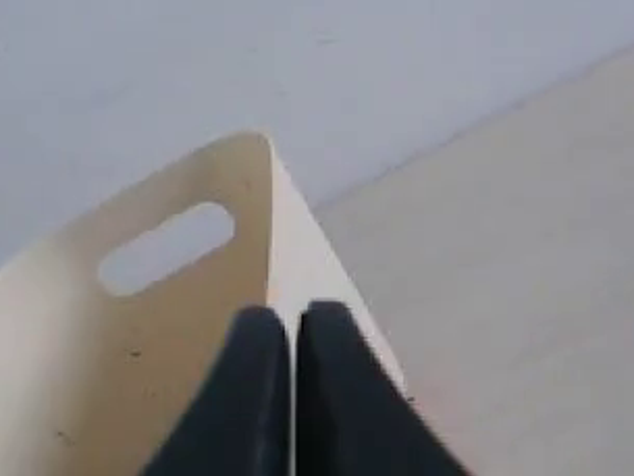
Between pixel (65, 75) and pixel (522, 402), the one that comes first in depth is pixel (522, 402).
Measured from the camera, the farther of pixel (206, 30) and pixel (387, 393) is pixel (206, 30).
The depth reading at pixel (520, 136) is 64 cm.
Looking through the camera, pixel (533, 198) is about 57 cm away.
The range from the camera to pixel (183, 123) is 68 cm.
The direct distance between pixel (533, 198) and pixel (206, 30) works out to 23 cm.
